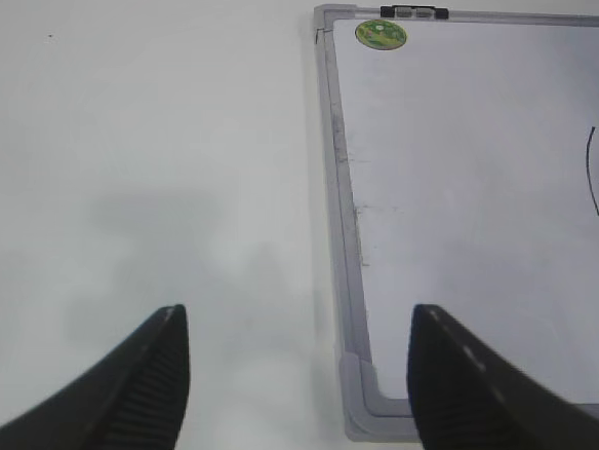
Prompt: In this picture, how far from the camera is the counter at (115,133), in meters? Return JSON.
Response: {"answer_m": 0.434}

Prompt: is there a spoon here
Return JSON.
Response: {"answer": false}

Prompt: Now determine: the spot at pixel (239,167) or the spot at pixel (184,331), which is farther from the camera? Return JSON.
Response: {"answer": "spot at pixel (239,167)"}

Prompt: What's the z-distance of the spot at pixel (282,146) from the camera, in meters? Return JSON.
Response: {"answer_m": 0.437}

